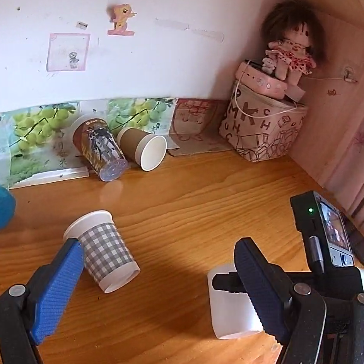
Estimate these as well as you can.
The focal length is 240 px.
(1) Is the printed cup at <100, 150> small enough across to fit a 5 cm opening? True or false?
Solution: False.
(2) From this vantage point, how far off is the patterned box at <264, 129>? No need to be exact.
Solution: The patterned box at <264, 129> sits about 51 cm away.
(3) The grey checked cup at <104, 255> vs the printed cup at <100, 150>, which is nearer the lens?
Solution: The grey checked cup.
(4) How big is the printed cup at <100, 150> along its longest side? No need to be exact.
Solution: 13 cm, roughly.
